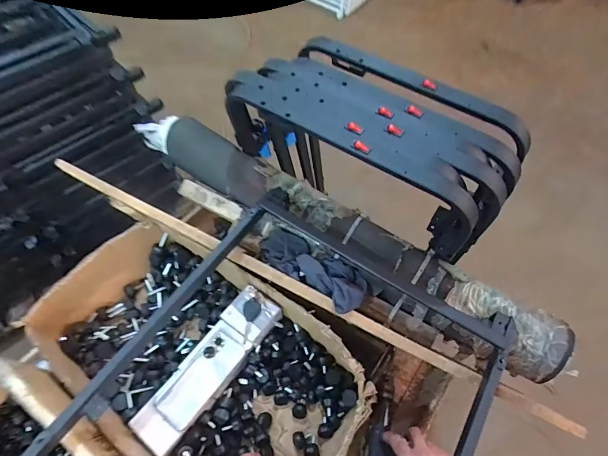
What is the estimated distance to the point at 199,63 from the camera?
256.2 centimetres

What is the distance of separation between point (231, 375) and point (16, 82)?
973mm

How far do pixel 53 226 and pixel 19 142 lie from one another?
0.32 metres

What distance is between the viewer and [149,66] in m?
2.50

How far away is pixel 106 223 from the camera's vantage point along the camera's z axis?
4.573ft

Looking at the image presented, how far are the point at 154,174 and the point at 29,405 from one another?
0.97 meters

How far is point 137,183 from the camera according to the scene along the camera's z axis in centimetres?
135.3

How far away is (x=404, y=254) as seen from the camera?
650 millimetres

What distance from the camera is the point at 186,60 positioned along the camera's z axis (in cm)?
252.8

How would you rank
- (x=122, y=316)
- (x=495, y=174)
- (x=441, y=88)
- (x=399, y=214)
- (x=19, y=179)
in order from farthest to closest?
(x=399, y=214), (x=19, y=179), (x=122, y=316), (x=441, y=88), (x=495, y=174)

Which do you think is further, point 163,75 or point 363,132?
point 163,75

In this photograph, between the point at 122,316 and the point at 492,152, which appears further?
the point at 122,316

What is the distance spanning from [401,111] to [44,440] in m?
0.70

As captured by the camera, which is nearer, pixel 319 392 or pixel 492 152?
pixel 492 152

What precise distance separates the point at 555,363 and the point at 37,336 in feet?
2.91

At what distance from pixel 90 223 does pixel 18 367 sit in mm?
886

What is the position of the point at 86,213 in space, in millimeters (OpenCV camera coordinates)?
(-798, -53, 1350)

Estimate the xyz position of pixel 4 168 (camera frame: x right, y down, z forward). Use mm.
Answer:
(-839, -169, 1045)

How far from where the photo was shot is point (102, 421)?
592 millimetres

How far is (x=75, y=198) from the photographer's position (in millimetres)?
1303

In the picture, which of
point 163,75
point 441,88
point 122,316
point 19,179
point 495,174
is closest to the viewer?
point 495,174

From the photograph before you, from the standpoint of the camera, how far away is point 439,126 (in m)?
0.57

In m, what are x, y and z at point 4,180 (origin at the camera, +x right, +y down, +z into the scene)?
(-0.843, -0.135, 1.050)
